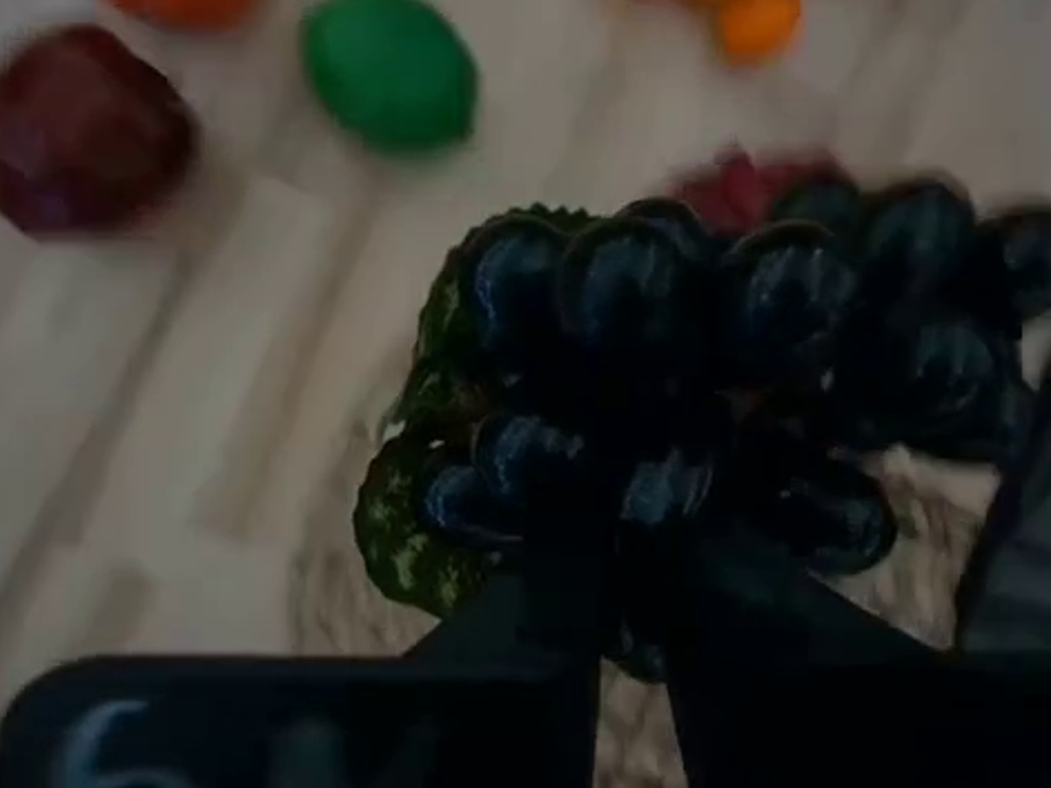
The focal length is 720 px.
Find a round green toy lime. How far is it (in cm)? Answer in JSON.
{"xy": [388, 61], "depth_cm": 30.8}
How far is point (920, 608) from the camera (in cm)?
42.9
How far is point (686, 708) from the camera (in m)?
0.083
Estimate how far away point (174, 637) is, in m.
0.357
